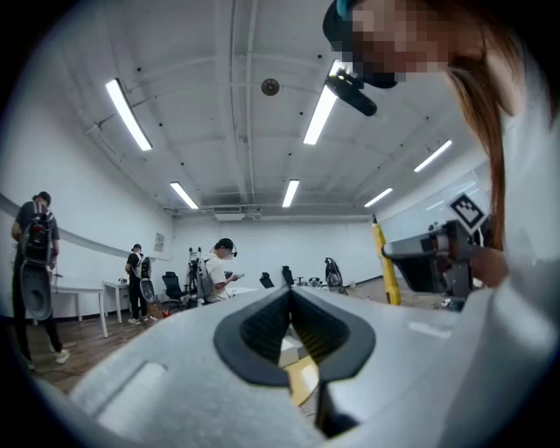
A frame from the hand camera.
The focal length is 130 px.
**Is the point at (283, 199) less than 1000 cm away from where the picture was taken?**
yes

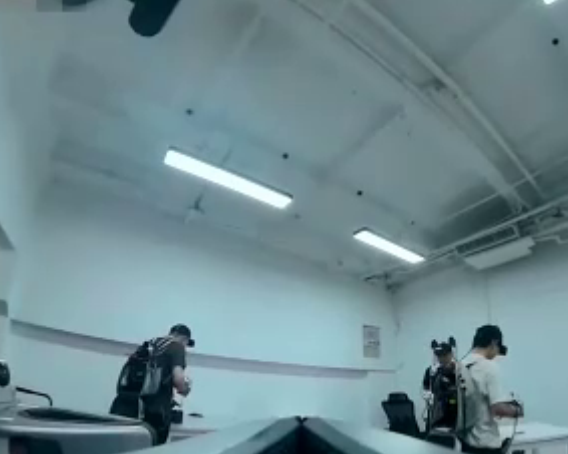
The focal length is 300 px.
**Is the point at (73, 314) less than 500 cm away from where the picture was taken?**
yes

